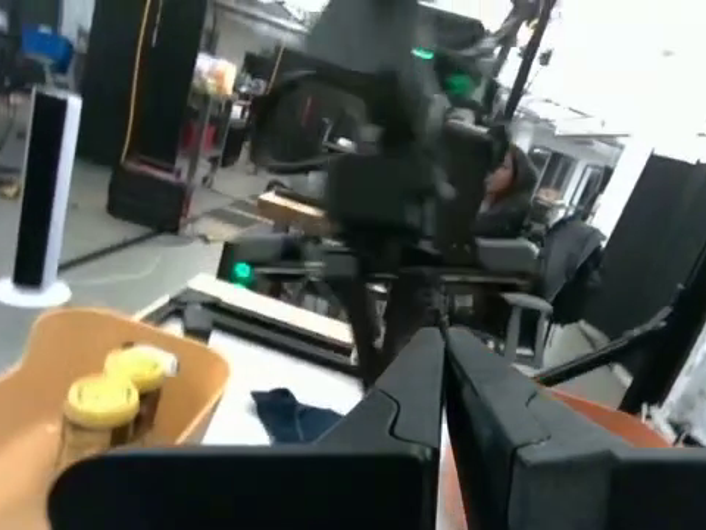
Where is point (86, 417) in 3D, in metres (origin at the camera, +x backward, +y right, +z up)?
(-0.376, -0.199, -0.114)

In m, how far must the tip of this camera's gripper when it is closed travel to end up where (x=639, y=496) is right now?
0.074

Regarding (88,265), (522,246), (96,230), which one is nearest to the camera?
(522,246)

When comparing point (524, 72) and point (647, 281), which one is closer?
point (524, 72)

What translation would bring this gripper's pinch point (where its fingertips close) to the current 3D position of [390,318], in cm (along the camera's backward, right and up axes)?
(-17.1, 0.1, -1.1)

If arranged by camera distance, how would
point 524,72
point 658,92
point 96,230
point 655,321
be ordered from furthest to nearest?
point 658,92 → point 96,230 → point 524,72 → point 655,321

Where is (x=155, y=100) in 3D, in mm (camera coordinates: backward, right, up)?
(-3984, -1569, 1313)

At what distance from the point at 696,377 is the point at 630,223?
1281 millimetres

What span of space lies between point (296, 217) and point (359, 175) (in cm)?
157.7

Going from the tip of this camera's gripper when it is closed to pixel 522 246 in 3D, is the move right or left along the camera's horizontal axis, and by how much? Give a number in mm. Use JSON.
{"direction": "right", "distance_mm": 76}

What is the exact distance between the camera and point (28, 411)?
1.522 feet

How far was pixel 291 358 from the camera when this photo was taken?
0.749m

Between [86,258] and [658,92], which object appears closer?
[86,258]

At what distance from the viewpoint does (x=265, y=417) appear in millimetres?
592

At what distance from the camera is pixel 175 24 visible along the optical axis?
3833 mm

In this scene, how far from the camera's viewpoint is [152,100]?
398.4 centimetres

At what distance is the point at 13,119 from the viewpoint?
460.3cm

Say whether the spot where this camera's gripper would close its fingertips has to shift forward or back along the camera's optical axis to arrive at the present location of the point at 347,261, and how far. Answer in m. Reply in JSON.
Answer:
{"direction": "forward", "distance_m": 0.172}

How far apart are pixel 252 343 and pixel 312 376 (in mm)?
113

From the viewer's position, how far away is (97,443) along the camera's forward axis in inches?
15.16

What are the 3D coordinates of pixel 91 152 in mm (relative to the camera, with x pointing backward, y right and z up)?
(-4139, -2131, 926)

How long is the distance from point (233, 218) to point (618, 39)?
378.6 cm

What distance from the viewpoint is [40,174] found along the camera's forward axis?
222.3 cm

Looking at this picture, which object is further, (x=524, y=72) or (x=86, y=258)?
(x=86, y=258)

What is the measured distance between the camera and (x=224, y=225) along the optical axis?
4.206 metres

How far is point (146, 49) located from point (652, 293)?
4175 mm

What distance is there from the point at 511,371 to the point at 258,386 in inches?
24.13
